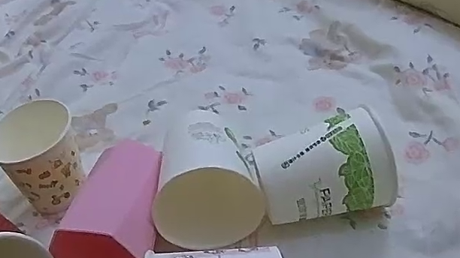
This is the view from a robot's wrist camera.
Is a left pan the correct fix for the bear-print cup @ column 39, row 160 being off-centre? -> yes
In the camera view, does sliding the bear-print cup @ column 39, row 160 toward the green-print cup @ column 325, row 171 mean moving it right or left? -> right
To fix the centring error on the green-print cup @ column 325, row 171, should the camera be rotated right or left? -> right
Is the pink cup @ column 110, row 220's pixel column index in the image lower than the plain white cup @ column 208, row 182's? -> yes
A sideways reach starts at the pink cup @ column 110, row 220 and ends at the plain white cup @ column 208, row 182. Which image direction is that, right or left? -> right
